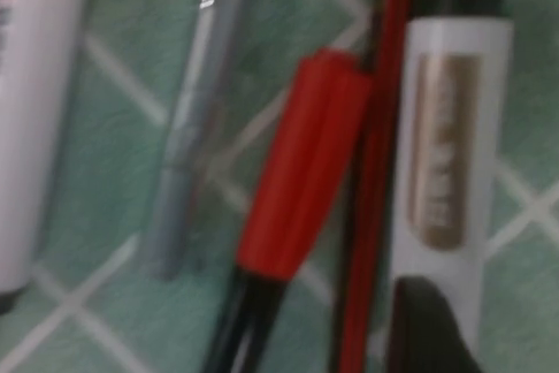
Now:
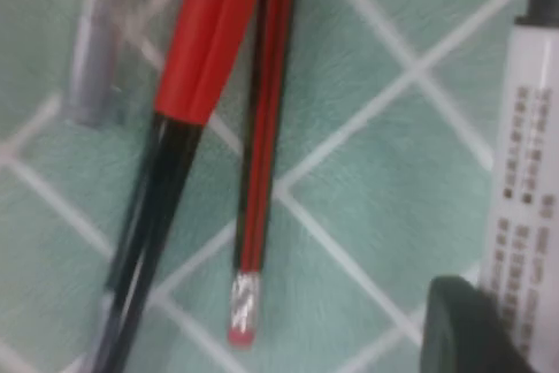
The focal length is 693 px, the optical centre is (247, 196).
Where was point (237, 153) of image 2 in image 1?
[327, 302]
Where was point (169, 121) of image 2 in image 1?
[252, 276]
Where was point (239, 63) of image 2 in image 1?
[331, 206]
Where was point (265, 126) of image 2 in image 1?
[361, 275]
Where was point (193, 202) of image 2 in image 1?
[277, 357]
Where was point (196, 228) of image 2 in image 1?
out of view
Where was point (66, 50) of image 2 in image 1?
[141, 193]
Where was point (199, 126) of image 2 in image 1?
[285, 280]
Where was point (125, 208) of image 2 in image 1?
[201, 364]
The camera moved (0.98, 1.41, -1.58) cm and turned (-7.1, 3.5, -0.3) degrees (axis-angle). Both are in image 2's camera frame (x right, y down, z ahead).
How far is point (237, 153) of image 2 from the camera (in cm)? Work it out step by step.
Same point in image 1: (327, 302)
Lens distortion: small
Corrected for the turn = (327, 302) rotated by (7.1, -3.5, 0.3) degrees = (283, 215)
Parallax in y = 215 - 153 = 62 px
Pixels from centre = 215 - 196 = 19 px
Depth = (focal length × move down - pixels from centre × move ahead) / parallax = (693 × 1.41 - 19 × (-1.58)) / 62 = (977.13 - (-30.02)) / 62 = 1007.15 / 62 = 16.2 cm
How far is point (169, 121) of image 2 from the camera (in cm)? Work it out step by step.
Same point in image 1: (252, 276)
Lens distortion: small
Corrected for the turn = (252, 276) rotated by (7.1, -3.5, 0.3) degrees = (209, 190)
Parallax in y = 190 - 121 = 69 px
Pixels from centre = 190 - 196 = -6 px
Depth = (focal length × move down - pixels from centre × move ahead) / parallax = (693 × 1.41 - (-6) × (-1.58)) / 69 = (977.13 - 9.48) / 69 = 967.65 / 69 = 14.0 cm
